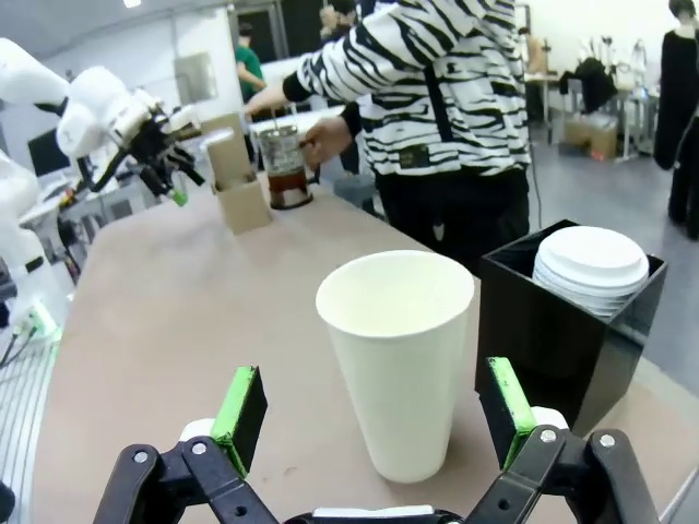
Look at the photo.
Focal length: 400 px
Of the carafe near 283,162 and the spot at pixel 384,324, the one in front from the camera's view is the spot at pixel 384,324.
In this image, the depth of the dark drink near 287,187 is roughly 832 mm.
The vector from the spot at pixel 471,23 to the cup near 399,359 has a length of 539 mm.
